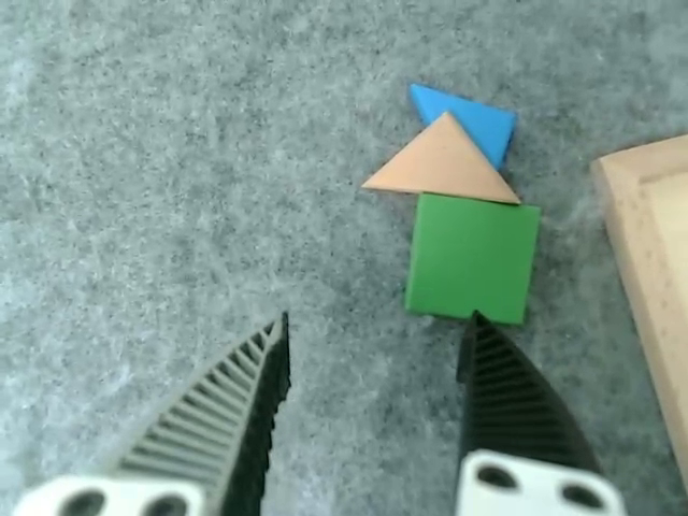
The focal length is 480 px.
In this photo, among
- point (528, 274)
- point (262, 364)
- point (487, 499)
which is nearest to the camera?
point (487, 499)

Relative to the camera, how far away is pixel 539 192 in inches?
5.56

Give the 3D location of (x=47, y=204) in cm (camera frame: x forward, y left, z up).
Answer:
(15.4, 9.3, 1.8)

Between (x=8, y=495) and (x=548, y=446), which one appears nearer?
(x=548, y=446)

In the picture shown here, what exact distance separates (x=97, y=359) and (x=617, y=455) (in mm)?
153

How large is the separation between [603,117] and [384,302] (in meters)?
0.083

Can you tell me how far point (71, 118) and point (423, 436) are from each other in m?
0.146

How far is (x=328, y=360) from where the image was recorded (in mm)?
142

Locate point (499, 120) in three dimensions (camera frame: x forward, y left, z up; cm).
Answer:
(13.7, -4.4, 4.0)

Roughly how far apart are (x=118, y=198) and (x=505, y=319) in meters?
0.121

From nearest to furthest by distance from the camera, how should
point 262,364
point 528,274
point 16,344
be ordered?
point 262,364, point 528,274, point 16,344

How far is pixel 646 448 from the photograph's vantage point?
0.133 metres

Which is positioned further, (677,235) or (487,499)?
(677,235)

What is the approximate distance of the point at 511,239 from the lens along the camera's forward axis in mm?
128

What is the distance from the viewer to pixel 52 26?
15.9cm

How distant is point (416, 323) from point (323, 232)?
0.126ft

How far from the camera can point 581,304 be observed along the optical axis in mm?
138

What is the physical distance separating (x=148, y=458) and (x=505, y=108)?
0.423 ft

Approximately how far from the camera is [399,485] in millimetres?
138

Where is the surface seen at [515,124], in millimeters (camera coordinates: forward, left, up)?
(144, -51, 41)

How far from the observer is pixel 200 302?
0.146 meters

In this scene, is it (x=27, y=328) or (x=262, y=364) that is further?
(x=27, y=328)

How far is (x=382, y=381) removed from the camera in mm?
140
